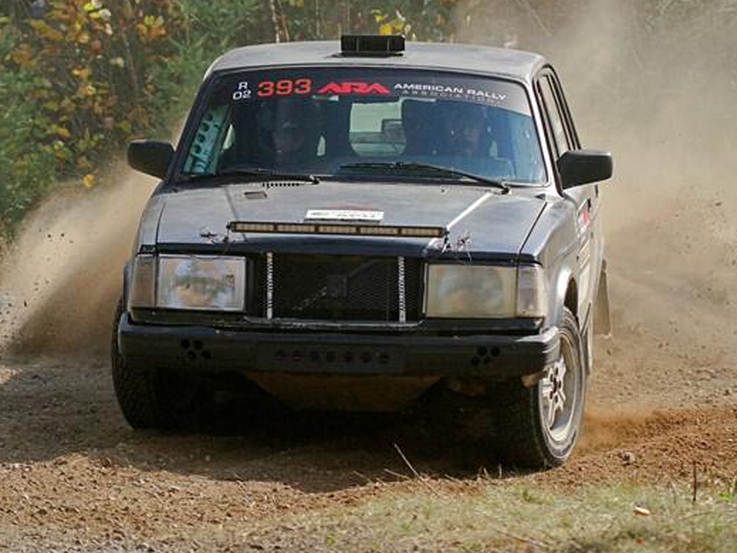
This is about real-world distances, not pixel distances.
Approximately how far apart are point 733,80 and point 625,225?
704 inches

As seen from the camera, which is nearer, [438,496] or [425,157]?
[438,496]

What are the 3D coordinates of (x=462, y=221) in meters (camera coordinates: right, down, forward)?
(0.40, -0.24, 16.42)

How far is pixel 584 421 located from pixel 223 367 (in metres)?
3.73

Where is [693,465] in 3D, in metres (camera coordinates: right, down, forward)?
(1.28, 0.75, 15.08)

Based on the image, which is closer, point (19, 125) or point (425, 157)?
point (425, 157)

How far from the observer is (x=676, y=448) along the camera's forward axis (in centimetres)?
1739

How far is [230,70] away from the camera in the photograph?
63.7ft

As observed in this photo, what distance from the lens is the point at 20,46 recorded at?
46.5 m

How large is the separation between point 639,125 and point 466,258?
28.8 m

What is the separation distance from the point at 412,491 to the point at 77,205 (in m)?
24.0

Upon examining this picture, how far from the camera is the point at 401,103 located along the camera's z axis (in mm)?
18710

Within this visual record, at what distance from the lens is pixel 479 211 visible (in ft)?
55.3

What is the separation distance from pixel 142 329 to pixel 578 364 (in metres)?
2.25

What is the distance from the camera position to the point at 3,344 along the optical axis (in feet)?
80.7

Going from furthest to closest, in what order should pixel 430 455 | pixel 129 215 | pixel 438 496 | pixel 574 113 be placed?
pixel 574 113, pixel 129 215, pixel 430 455, pixel 438 496

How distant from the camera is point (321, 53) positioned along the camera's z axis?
1984 cm

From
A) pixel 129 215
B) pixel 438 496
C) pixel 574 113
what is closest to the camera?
pixel 438 496

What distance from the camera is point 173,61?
43564 millimetres

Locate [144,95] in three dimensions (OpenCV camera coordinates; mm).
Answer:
(-2764, -2222, 47073)

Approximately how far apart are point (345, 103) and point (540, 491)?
3.92 metres

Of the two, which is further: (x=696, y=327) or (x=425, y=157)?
(x=696, y=327)

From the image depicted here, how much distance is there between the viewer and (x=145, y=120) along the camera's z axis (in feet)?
152
